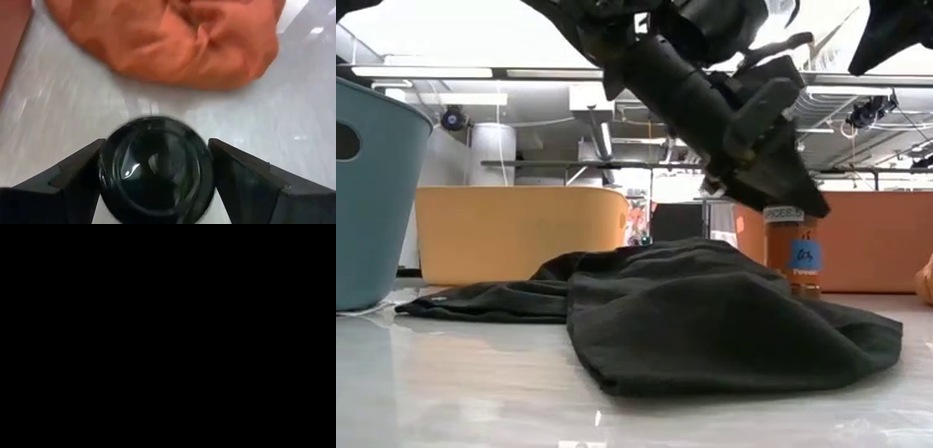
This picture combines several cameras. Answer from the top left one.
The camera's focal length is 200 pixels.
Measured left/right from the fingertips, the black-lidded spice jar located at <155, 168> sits 0.4 centimeters left.
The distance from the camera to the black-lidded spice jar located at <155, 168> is 7.9 centimeters.
